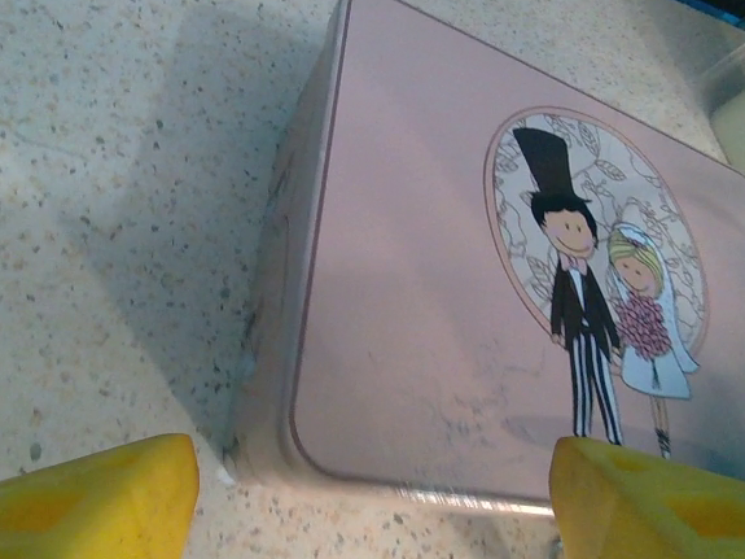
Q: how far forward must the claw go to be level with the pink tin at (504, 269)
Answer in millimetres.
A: 83 mm
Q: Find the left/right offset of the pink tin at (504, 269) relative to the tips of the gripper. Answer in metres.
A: right 0.043 m
